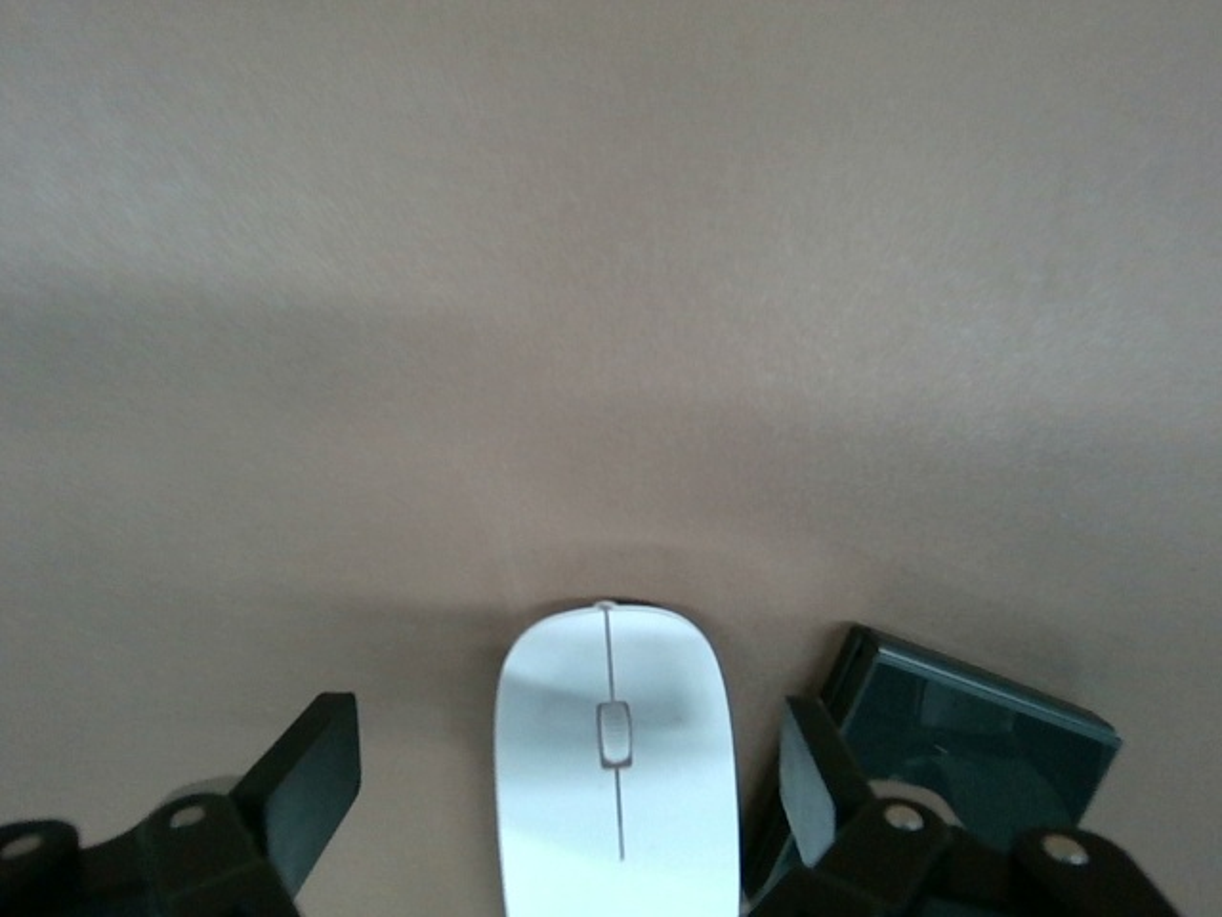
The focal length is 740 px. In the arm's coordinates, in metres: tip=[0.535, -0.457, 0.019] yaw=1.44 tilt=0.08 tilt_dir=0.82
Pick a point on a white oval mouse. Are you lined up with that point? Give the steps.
White oval mouse: at (617, 793)
Where the gripper would land: (570, 735)
Offset right in the picture ~ 0.010 m
Offset up in the picture ~ -0.014 m
Picture right, in the arm's axes = (cos(yaw), sin(yaw)) = (cos(1.44), sin(1.44)) = (0.130, 0.991)
Picture up, in the arm's axes = (-sin(yaw), cos(yaw)) = (-0.991, 0.130)
Move = offset right * picture right + offset up * picture up = 0.010 * (0.130, 0.991) + (-0.014) * (-0.991, 0.130) = (0.015, 0.008) m
Target = tip + move = (0.535, -0.457) + (0.015, 0.008) = (0.550, -0.449) m
Distance to move = sqrt(0.015**2 + 0.008**2) = 0.017 m
Lined up (within 0.02 m)? 0.017 < 0.02, so yes
